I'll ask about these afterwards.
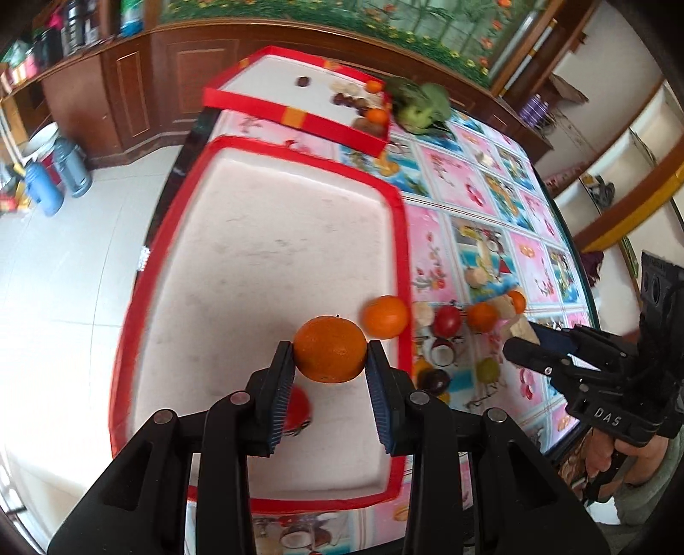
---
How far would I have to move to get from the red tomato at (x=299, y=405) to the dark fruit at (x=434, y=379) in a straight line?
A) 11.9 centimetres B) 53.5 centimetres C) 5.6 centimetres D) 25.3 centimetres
A) 11.9 centimetres
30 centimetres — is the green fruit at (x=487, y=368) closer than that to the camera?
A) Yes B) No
A) Yes
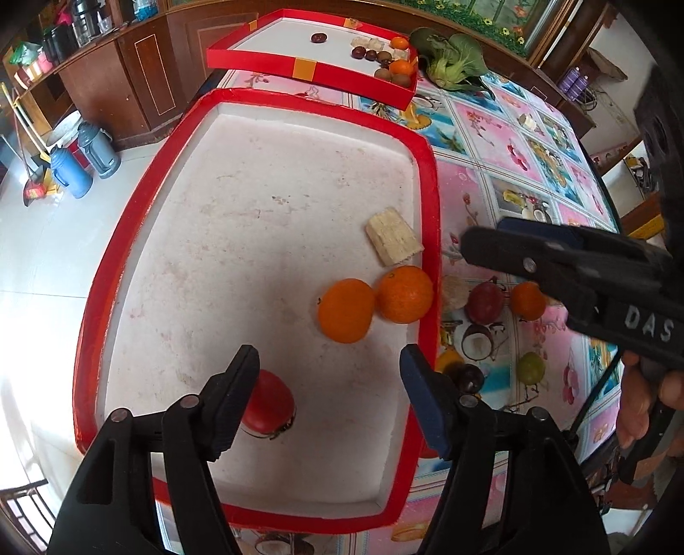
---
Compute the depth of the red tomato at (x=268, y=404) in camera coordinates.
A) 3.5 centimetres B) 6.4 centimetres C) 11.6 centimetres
C) 11.6 centimetres
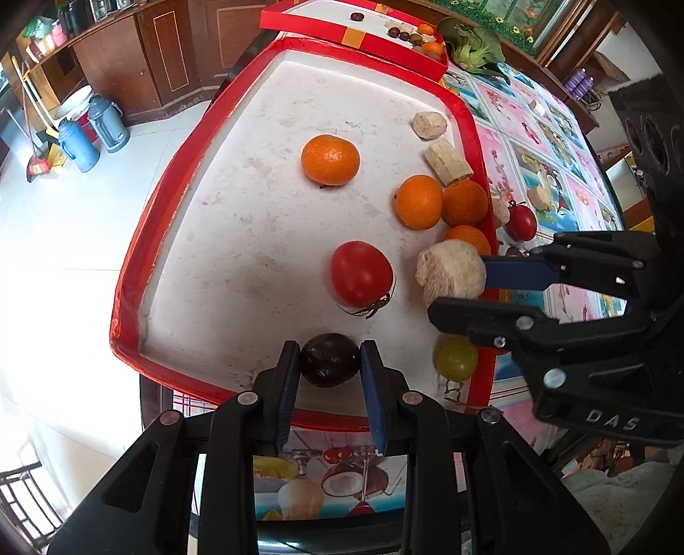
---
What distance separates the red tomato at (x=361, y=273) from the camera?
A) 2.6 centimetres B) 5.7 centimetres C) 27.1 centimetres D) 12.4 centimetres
D) 12.4 centimetres
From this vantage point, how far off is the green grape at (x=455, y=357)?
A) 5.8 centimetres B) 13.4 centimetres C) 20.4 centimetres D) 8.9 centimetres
B) 13.4 centimetres
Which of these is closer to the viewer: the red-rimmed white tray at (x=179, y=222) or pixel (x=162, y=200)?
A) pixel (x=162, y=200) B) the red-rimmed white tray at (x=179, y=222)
A) pixel (x=162, y=200)
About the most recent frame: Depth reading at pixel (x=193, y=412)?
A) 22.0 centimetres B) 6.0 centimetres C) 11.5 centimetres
C) 11.5 centimetres
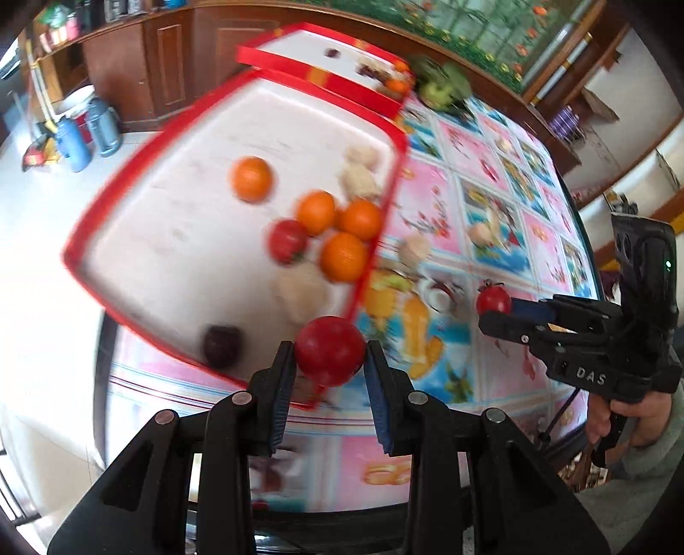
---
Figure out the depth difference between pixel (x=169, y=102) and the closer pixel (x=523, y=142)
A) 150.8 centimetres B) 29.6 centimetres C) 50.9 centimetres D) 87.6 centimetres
C) 50.9 centimetres
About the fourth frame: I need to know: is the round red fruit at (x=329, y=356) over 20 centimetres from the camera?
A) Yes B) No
B) No
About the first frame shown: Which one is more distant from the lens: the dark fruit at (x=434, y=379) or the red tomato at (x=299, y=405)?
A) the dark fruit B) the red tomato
A) the dark fruit
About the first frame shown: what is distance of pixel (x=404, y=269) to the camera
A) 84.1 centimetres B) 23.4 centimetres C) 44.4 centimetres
B) 23.4 centimetres
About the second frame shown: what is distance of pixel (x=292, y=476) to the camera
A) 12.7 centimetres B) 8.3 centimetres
A) 12.7 centimetres
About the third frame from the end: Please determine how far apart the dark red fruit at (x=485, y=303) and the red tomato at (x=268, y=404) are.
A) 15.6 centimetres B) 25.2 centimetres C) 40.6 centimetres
A) 15.6 centimetres
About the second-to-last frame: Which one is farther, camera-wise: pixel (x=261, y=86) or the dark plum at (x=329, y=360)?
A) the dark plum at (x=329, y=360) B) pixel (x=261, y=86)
B) pixel (x=261, y=86)
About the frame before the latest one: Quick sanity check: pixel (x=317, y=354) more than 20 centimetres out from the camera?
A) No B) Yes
A) No
